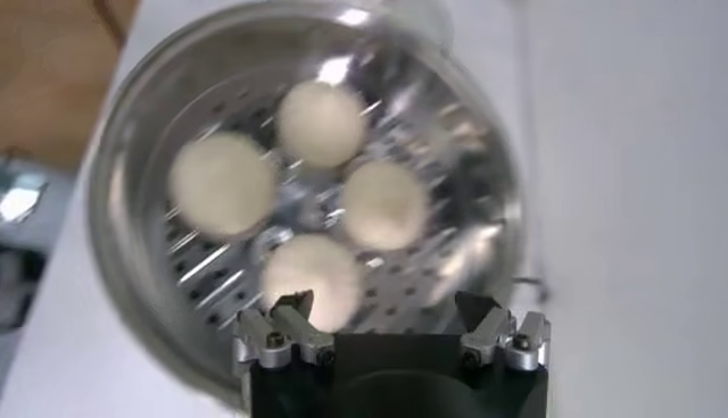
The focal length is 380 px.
### closer one? the baozi / the steamer
steamer

### What's the baozi's width (m)? Digits only.
0.076

### Measure the baozi at (322, 124) to the steamer at (120, 215), straight line. Measure in m. Digits only.
0.159

